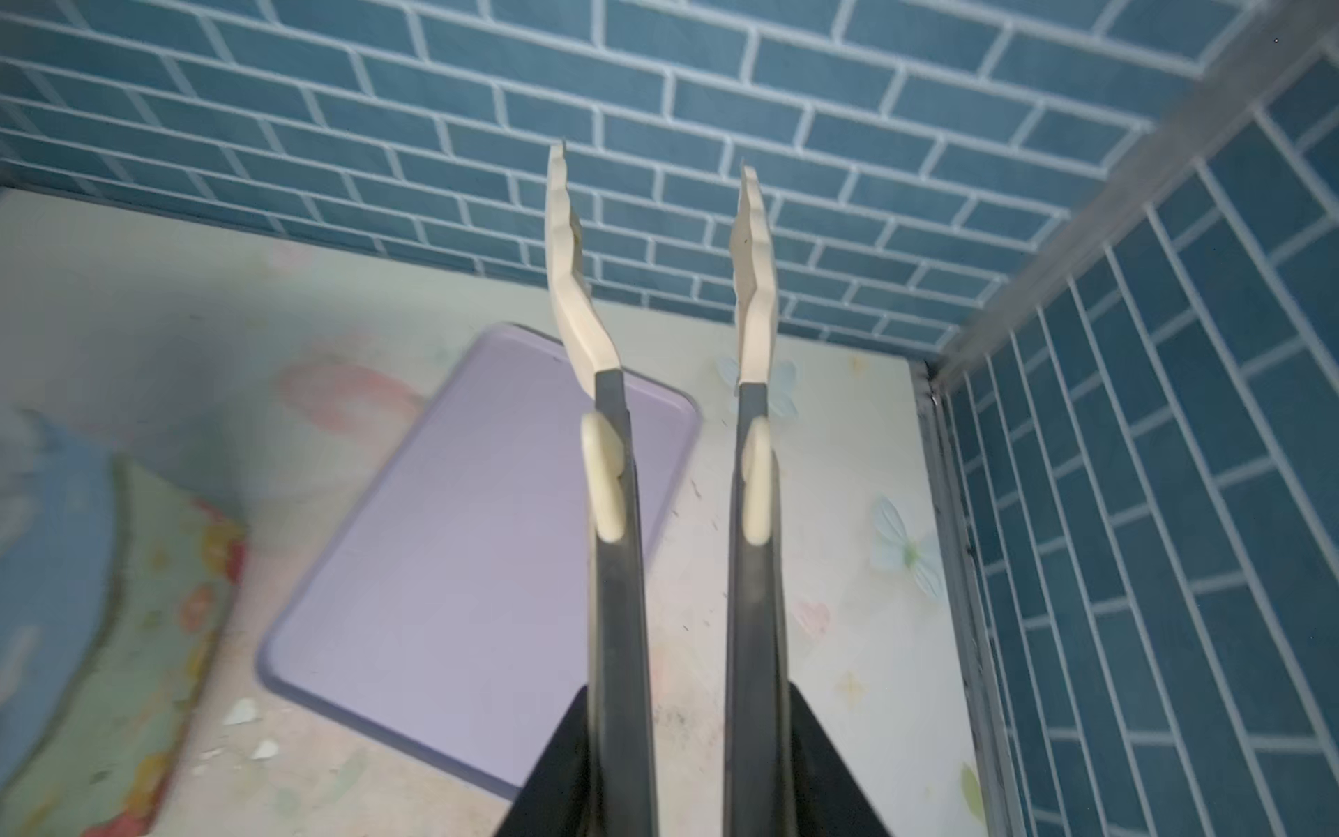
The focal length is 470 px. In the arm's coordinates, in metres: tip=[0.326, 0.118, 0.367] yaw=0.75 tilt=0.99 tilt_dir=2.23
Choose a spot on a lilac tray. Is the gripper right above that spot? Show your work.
Lilac tray: at (425, 637)
Going straight down, the gripper lands at: (675, 708)
Offset right in the picture ≈ -0.169 m
Offset up in the picture ≈ 0.062 m
Picture right, in the arm's axes = (cos(yaw), sin(yaw)) = (cos(0.75), sin(0.75)) = (0.732, 0.682)
Picture up, in the arm's axes = (-sin(yaw), cos(yaw)) = (-0.682, 0.732)
Move = offset right * picture right + offset up * picture up = -0.169 * (0.732, 0.682) + 0.062 * (-0.682, 0.732) = (-0.166, -0.070) m
Target = tip + move = (0.326, 0.118) + (-0.166, -0.070) = (0.160, 0.048) m
Length of the move = sqrt((-0.166)^2 + (-0.070)^2) = 0.180 m
Lined up (within 0.02 m)? 0.180 >= 0.02, so no
